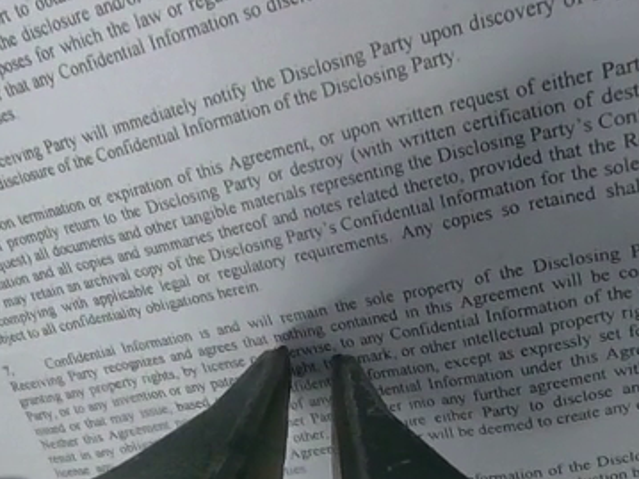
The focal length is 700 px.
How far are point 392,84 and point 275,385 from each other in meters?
0.058

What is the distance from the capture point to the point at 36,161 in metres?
0.148

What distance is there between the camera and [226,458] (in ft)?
0.285

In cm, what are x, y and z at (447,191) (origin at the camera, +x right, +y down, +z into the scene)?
(2.4, -0.9, 13.3)

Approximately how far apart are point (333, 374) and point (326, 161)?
0.043m

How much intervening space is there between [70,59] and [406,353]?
0.294 feet

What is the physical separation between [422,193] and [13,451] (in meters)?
0.126

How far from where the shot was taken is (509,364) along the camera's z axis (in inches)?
5.58

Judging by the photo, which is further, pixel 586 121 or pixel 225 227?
pixel 225 227

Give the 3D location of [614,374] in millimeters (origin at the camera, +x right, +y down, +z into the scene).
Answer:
(60, 28, 139)

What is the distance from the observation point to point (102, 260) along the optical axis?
15.3cm

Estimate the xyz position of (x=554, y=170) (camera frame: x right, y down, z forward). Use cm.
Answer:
(4.3, -1.3, 12.8)

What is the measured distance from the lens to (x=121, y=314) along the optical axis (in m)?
0.157

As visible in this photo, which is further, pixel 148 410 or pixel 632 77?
pixel 148 410

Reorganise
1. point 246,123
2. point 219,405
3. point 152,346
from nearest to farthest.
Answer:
point 219,405 → point 246,123 → point 152,346

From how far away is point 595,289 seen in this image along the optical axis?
13.4 cm

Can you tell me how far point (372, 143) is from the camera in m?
0.133

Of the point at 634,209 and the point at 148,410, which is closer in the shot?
the point at 634,209

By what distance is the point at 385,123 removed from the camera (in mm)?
131

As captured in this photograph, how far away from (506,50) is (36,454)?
148mm

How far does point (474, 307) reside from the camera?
0.458 ft

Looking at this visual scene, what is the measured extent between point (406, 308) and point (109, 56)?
0.252ft

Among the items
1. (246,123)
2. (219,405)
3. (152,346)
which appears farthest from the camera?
(152,346)
